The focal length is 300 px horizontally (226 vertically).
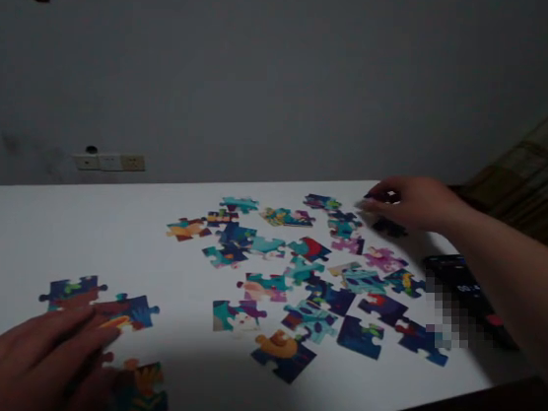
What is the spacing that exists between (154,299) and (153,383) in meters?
0.102

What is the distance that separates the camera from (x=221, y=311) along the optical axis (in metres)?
0.290

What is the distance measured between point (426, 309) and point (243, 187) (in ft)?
1.160

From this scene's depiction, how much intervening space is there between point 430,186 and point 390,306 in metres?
0.204

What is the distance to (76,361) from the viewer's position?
7.39 inches

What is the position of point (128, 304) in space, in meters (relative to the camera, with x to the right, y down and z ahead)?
(-0.147, 0.130, 0.277)

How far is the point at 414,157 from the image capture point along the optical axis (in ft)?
6.483

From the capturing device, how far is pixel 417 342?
0.988 ft

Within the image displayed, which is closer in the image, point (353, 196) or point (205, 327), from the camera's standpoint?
point (205, 327)

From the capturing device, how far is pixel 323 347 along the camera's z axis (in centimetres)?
27.5

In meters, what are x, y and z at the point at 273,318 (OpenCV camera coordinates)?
(0.000, 0.153, 0.294)

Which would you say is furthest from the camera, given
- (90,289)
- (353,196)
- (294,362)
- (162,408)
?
(353,196)

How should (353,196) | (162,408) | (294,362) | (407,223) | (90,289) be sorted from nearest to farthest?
1. (162,408)
2. (294,362)
3. (90,289)
4. (407,223)
5. (353,196)

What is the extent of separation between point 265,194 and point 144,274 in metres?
0.267

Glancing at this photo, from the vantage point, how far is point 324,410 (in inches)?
8.63

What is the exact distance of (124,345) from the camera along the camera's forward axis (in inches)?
9.45

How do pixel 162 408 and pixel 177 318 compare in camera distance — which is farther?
pixel 177 318

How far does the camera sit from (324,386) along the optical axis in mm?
238

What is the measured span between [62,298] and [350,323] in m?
0.296

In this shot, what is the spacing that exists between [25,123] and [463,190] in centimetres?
230.4

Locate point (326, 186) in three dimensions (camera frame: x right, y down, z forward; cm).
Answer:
(9.1, -4.1, 57.5)

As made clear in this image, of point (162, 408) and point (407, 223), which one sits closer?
point (162, 408)

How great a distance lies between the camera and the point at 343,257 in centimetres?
40.3
